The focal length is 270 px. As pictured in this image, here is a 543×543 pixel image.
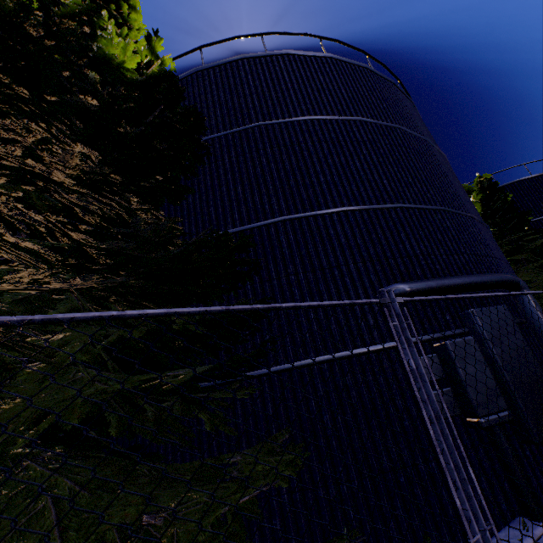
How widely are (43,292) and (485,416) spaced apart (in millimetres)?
6345

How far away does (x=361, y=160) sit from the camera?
7.06 m

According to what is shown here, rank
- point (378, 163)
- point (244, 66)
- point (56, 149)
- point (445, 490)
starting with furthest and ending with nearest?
point (244, 66), point (378, 163), point (445, 490), point (56, 149)

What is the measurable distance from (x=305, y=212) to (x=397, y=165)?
10.8 ft

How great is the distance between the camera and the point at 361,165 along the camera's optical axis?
6.99 m

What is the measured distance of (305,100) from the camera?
7.76 metres

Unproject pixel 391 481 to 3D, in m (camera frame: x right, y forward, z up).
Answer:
(1.86, 4.20, -3.25)

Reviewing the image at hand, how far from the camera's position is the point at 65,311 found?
7.47 ft

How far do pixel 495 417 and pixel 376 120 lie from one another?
7.71 meters

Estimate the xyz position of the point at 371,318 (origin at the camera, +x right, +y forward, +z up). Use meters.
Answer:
(1.92, 5.23, -0.91)

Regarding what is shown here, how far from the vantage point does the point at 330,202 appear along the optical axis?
20.8 feet

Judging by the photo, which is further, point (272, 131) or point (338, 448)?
point (272, 131)

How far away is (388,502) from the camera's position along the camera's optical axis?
4098 millimetres

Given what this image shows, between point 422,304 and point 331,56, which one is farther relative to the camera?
point 331,56

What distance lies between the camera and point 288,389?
4801mm

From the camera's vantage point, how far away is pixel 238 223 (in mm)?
6246

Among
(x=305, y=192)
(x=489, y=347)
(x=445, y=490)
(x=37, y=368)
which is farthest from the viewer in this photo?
(x=305, y=192)

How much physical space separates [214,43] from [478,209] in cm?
1366

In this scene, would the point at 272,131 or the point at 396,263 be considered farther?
the point at 272,131

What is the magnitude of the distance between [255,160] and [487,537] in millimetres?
7053

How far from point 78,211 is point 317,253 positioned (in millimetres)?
4175

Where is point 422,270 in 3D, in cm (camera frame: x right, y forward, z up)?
(326, 588, 3)

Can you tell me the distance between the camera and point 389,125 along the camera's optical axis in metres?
8.18
